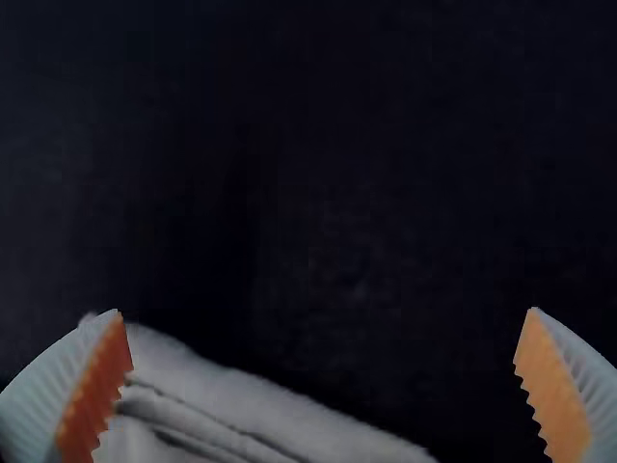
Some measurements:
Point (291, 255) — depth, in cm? approx. 24.2 centimetres
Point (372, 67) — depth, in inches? approx. 8.6 inches
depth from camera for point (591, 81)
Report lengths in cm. approx. 17.3 centimetres
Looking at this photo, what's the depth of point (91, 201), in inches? approx. 12.3 inches
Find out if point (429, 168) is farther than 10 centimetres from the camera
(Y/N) Y
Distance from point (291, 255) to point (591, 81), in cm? approx. 15.4 centimetres
